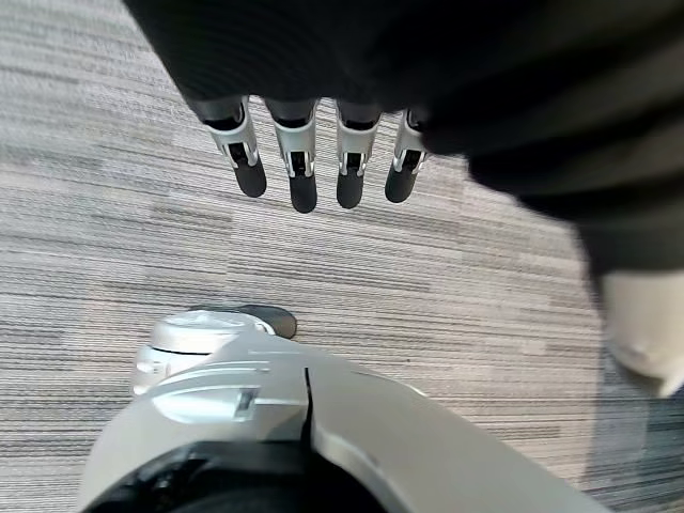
point 202,157 distance from lens (inches) = 20.5
point 637,325 distance from lens (inches) = 3.9
point 14,176 distance from lens (inches) = 18.0
point 103,454 distance from lens (inches) = 8.1
point 332,265 distance from lens (inches) = 23.0
point 531,128 distance from lens (inches) = 2.5
depth reading for point 42,105 (inches) = 18.2
